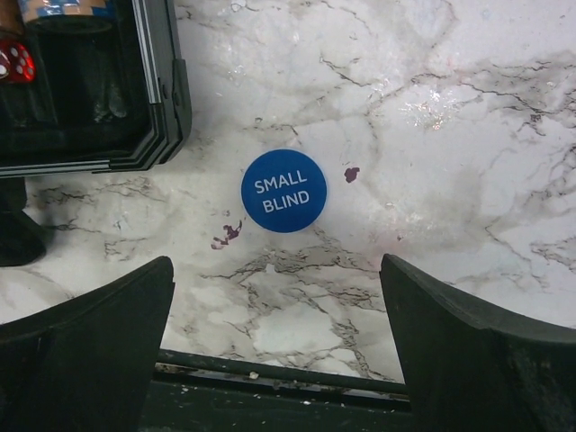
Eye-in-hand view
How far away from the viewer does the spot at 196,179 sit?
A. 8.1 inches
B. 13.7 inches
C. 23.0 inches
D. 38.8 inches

A

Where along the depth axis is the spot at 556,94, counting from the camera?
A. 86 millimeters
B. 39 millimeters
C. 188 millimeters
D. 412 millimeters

C

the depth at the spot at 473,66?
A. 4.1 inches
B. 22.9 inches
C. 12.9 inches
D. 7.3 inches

D

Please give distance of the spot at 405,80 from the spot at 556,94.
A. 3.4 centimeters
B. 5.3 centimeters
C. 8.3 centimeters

C

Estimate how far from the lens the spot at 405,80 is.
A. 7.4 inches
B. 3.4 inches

A

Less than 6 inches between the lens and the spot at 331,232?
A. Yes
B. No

B

